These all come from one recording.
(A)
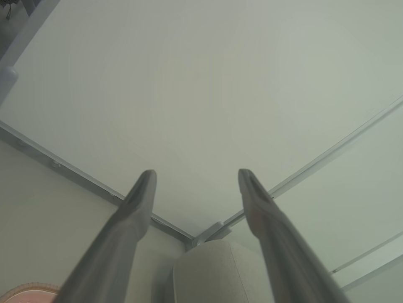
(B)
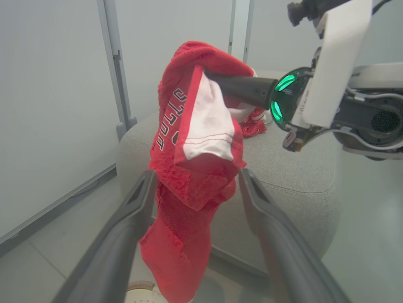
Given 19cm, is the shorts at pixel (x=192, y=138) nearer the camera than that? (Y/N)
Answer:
Y
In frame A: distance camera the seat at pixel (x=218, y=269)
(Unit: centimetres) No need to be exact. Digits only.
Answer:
59
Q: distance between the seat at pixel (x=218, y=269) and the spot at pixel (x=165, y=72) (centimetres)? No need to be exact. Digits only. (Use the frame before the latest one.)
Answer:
60
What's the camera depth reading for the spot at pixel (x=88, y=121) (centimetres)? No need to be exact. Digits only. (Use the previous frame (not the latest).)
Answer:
64
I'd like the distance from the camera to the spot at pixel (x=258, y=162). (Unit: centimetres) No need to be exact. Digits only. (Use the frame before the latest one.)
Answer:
85
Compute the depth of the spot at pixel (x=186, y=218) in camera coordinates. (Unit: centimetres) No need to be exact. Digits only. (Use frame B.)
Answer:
19
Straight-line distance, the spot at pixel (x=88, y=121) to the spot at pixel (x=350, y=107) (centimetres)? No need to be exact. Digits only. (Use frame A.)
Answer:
94
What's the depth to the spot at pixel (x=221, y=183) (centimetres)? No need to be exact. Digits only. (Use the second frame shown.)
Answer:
15
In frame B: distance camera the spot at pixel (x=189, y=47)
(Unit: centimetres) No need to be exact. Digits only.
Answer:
17
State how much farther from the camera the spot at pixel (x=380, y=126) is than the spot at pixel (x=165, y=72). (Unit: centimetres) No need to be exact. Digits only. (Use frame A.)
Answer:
25
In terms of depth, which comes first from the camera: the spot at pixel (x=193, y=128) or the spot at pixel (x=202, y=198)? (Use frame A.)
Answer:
spot at pixel (x=193, y=128)
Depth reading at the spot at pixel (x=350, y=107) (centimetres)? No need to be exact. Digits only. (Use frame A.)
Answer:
78
